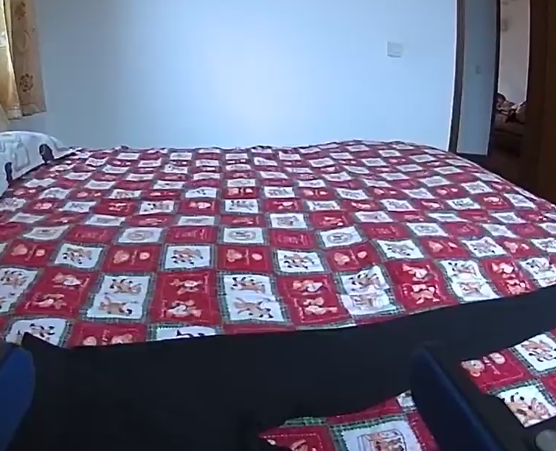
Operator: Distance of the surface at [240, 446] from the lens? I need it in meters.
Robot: About 0.357 meters.
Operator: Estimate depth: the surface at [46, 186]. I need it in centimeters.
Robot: About 107.8 centimeters.
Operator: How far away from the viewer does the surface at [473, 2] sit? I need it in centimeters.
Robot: About 384.2 centimeters.
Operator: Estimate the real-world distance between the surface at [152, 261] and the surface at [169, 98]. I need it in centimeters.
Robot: About 185.9 centimeters.
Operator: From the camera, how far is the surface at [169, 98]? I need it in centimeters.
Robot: About 237.6 centimeters.
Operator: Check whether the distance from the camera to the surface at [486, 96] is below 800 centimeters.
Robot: Yes.
